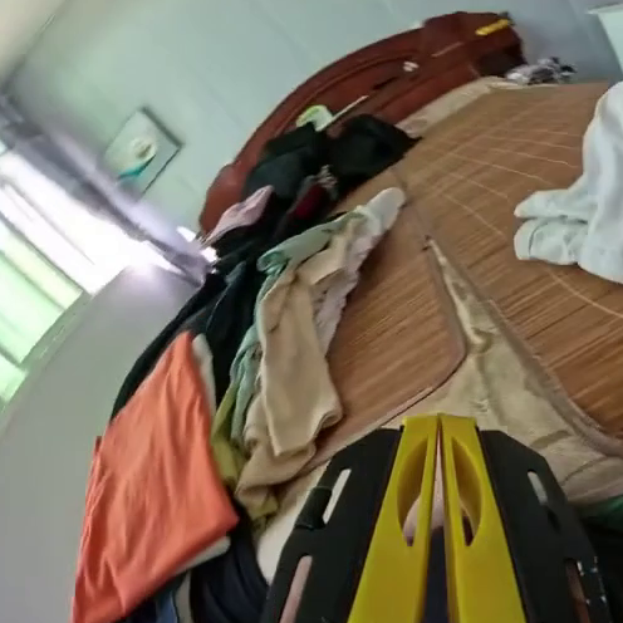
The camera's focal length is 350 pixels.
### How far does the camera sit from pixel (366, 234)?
around 0.779 metres

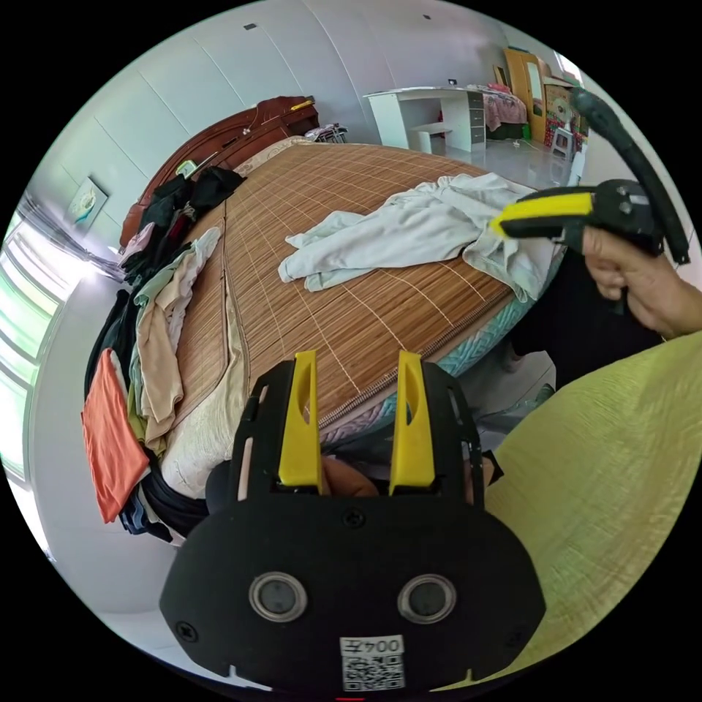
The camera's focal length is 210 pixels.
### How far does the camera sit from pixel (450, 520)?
around 0.044 metres

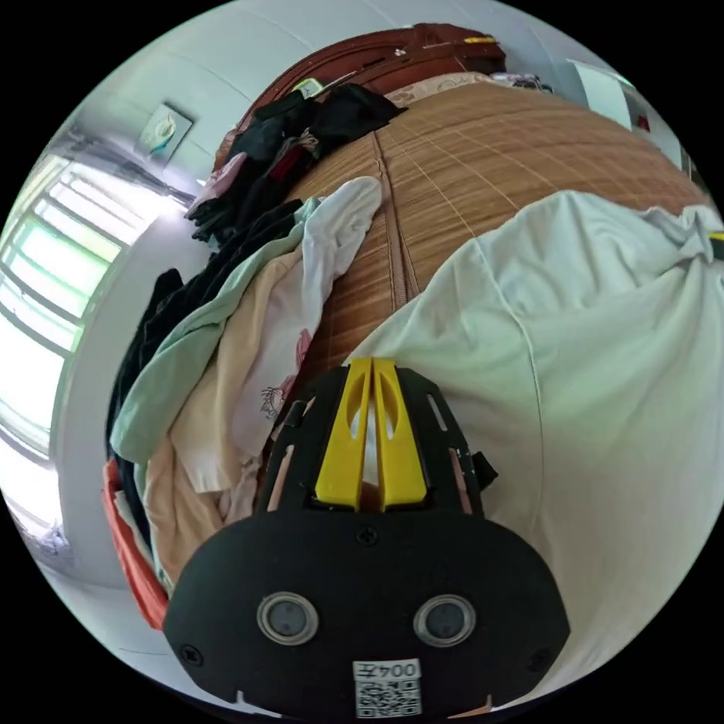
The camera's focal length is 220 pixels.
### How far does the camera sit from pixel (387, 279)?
around 0.219 metres

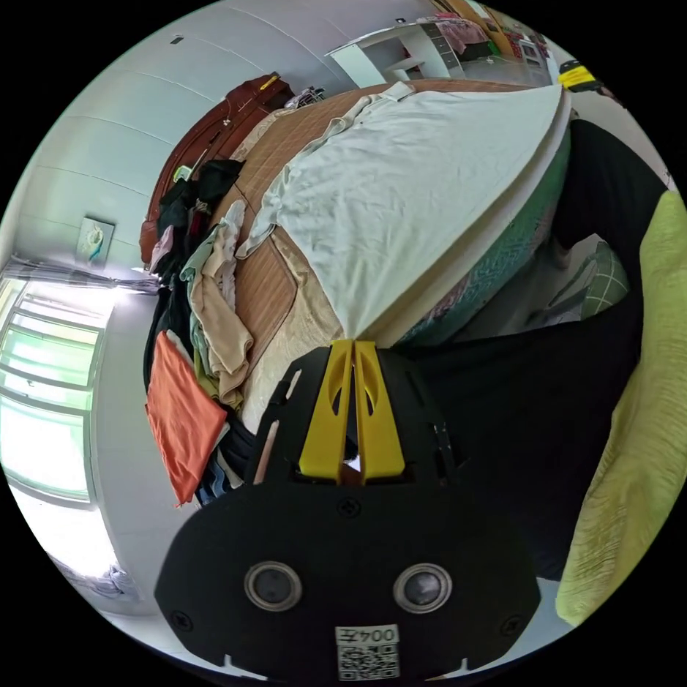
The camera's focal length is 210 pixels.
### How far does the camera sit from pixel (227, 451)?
around 0.413 metres

